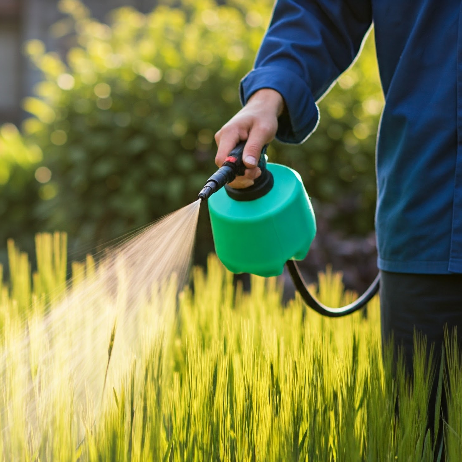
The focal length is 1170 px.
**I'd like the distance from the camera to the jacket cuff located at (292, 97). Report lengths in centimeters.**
Somewhere near 185.9 centimeters.

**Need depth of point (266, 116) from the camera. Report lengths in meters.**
Estimated at 1.816 meters.

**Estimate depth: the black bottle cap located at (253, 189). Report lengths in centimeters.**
It's roughly 182.3 centimeters from the lens.

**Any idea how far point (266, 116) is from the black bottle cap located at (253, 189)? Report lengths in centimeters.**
About 11.3 centimeters, straight-line.

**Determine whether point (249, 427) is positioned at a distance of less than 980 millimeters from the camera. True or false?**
False

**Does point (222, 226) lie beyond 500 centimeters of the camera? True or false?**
False

